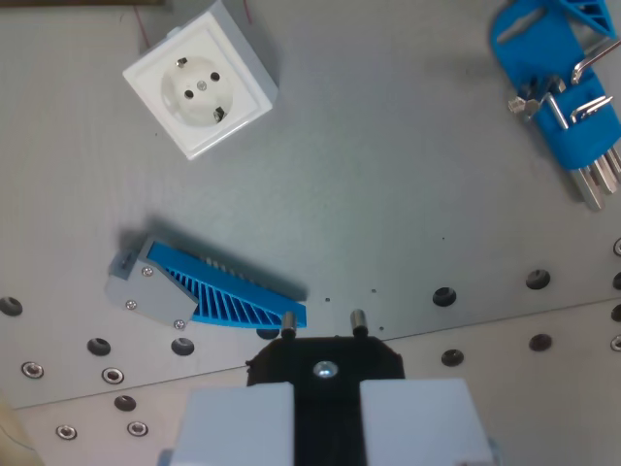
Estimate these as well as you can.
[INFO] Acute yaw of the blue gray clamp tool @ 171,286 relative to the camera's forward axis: 57°
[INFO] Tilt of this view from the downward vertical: 27°
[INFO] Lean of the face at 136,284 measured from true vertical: 88°
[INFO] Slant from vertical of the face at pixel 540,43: 80°
